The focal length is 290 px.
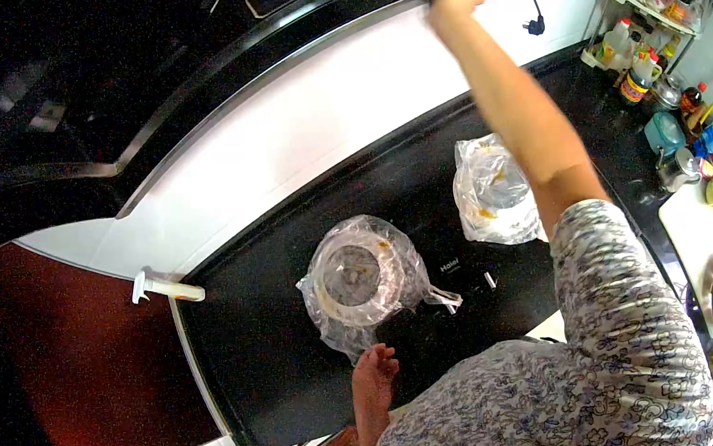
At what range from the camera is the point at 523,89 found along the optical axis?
217mm

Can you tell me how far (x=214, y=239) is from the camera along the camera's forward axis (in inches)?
30.24

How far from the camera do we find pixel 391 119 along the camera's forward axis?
2.163 feet

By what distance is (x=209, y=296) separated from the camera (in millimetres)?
877

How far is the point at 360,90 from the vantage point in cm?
57.9

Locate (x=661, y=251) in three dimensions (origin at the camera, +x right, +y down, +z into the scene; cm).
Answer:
(80.8, 9.7, 44.7)

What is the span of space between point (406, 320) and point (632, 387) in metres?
0.594

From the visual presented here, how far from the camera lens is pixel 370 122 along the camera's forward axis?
2.159 ft

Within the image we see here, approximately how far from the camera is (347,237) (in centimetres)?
69.4

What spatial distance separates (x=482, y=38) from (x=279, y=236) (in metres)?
0.728

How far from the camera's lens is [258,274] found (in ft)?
2.858

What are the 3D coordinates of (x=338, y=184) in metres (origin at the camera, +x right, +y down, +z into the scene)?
(-0.048, -0.102, 0.769)

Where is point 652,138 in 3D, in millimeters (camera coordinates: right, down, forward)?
(859, -254, 486)

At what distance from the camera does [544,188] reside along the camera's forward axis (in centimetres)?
22.4
